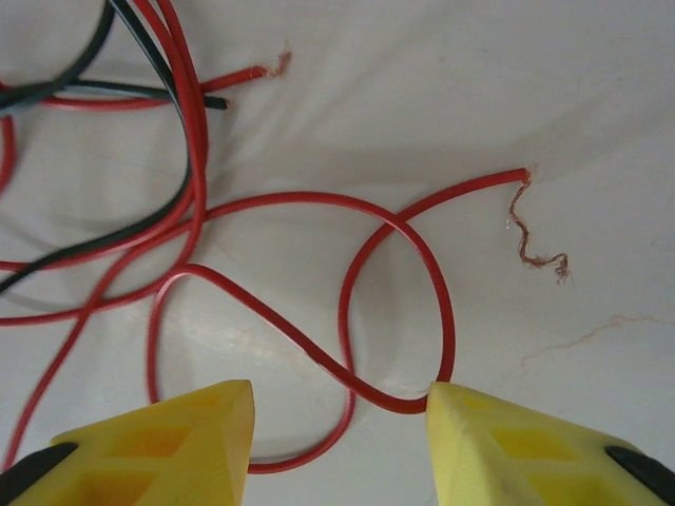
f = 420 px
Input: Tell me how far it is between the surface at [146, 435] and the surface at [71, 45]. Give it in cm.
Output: 11.3cm
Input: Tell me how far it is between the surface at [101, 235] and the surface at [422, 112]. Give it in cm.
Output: 10.6cm
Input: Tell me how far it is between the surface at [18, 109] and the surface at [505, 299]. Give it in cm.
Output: 14.8cm
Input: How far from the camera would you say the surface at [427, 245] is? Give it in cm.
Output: 12.2cm
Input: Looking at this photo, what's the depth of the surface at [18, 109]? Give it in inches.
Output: 4.4in
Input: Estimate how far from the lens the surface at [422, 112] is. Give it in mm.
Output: 113mm
